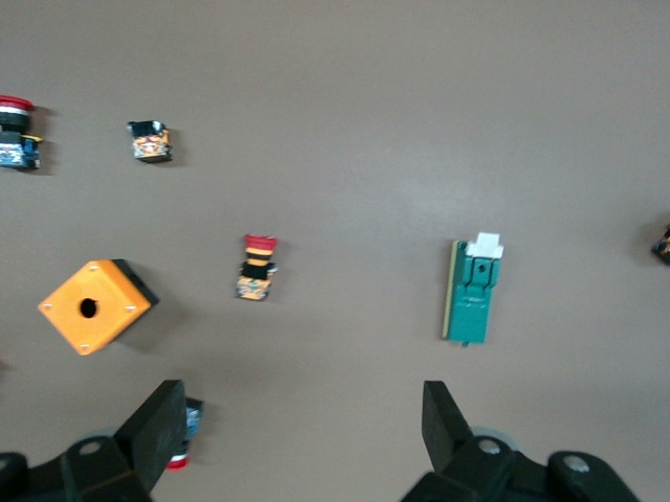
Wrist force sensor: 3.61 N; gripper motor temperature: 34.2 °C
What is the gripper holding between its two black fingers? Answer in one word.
Nothing
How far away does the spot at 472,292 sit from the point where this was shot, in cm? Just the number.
47.5
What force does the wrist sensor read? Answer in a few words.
3.61 N
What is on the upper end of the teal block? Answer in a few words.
A small white piece
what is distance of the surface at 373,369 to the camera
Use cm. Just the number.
50.4
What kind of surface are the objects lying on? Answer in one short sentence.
They are lying on a plain, smooth grey surface.
